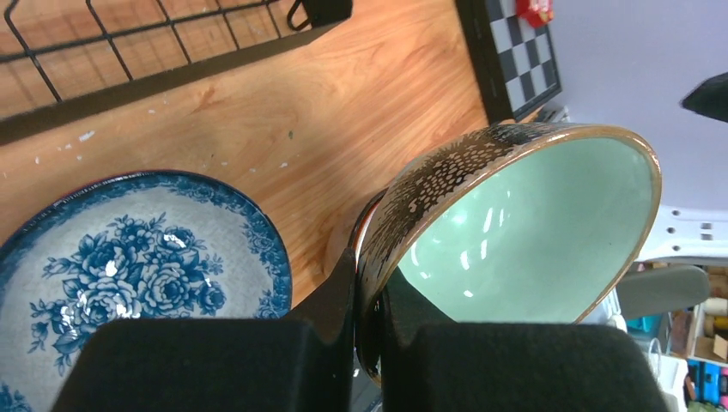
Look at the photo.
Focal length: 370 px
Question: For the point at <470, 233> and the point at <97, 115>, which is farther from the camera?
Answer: the point at <97, 115>

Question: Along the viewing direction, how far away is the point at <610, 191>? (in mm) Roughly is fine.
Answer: approx. 134 mm

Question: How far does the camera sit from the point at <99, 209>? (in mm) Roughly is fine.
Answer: approx. 148 mm

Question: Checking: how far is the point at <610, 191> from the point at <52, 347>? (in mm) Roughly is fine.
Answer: approx. 230 mm

